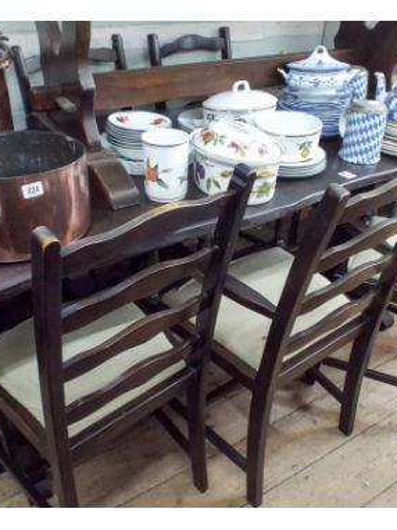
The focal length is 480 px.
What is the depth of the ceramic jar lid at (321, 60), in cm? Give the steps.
Opposite edges: (285, 67), (350, 66)
Physical span ≈ 17.7 cm
Span in the image = √((350 - 285)² + (67 - 66)²) = 65 px
Distance = focal length × physical span / span in the image = 480 × 17.7 / 65 = 130.7 cm
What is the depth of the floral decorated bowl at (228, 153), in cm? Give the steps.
Opposite edges: (192, 160), (281, 160)
Physical span ≈ 18.8 cm
Span in the image = 281 - 192 = 89 px
Distance = focal length × physical span / span in the image = 480 × 18.8 / 89 = 101.4 cm
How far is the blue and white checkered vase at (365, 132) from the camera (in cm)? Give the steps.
Opposite edges: (362, 99), (362, 165)
Physical span ≈ 17.0 cm
Span in the image = 165 - 99 = 66 px
Distance = focal length × physical span / span in the image = 480 × 17.0 / 66 = 123.6 cm
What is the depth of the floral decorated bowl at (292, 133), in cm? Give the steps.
Opposite edges: (255, 124), (322, 124)
Physical span ≈ 16.3 cm
Span in the image = 322 - 255 = 67 px
Distance = focal length × physical span / span in the image = 480 × 16.3 / 67 = 116.8 cm
